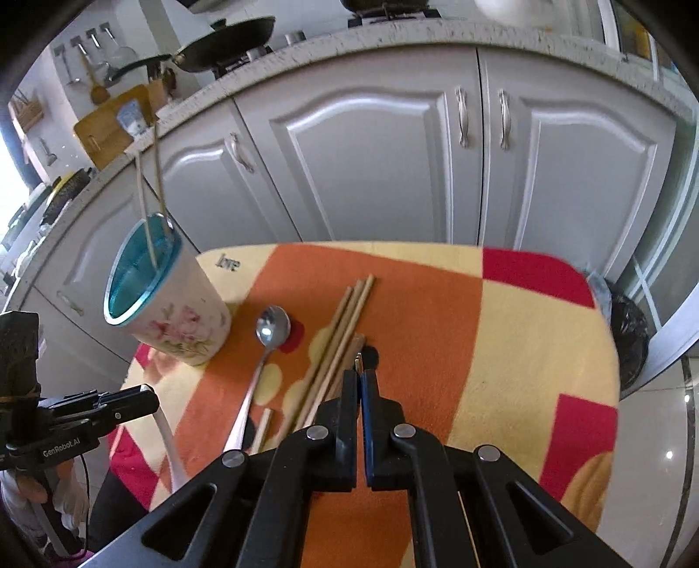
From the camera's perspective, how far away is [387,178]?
0.479 meters

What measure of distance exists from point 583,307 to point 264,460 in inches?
11.32

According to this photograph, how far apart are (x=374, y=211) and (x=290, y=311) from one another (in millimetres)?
368

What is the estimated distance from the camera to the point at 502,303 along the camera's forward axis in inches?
8.80

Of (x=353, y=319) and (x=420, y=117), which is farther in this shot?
(x=420, y=117)

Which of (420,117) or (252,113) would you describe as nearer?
(420,117)

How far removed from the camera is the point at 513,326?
0.209 m

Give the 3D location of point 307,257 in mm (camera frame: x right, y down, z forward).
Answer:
(-55, -64, 325)

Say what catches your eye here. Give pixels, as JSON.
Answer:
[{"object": "gold fork", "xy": [358, 361]}, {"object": "white spoon", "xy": [168, 441]}]

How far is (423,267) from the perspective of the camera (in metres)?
0.271

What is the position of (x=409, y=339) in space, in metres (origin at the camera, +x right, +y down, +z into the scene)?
(0.050, 0.026, 0.231)

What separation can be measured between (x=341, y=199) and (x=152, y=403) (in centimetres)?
51.9

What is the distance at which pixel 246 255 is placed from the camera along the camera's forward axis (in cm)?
36.7

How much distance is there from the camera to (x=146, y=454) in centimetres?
21.8

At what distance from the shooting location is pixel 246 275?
1.116 feet

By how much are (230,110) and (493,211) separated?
0.573 meters

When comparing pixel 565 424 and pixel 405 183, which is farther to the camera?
pixel 405 183

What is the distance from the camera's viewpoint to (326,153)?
18.03 inches
